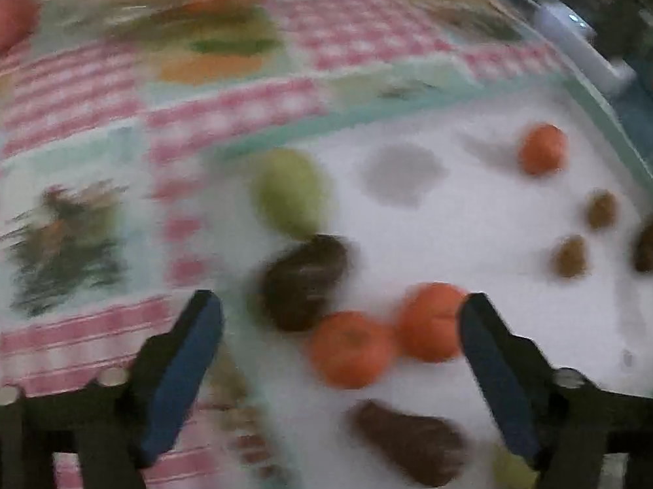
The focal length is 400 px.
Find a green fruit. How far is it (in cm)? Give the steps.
Position in the image: (290, 187)
Edges: (283, 233), (300, 151)
Size in pixels = sqrt((300 - 283)^2 + (233 - 151)^2) = 84 px
Real size ≈ 4.3 cm
Distance = focal length * real size / size in pixels = 400 * 4.3 / 84 = 20.5 cm
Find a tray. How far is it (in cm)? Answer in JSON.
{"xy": [483, 225], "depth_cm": 23.3}
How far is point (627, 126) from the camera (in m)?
0.313
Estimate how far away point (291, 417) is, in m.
0.166
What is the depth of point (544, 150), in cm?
24.0
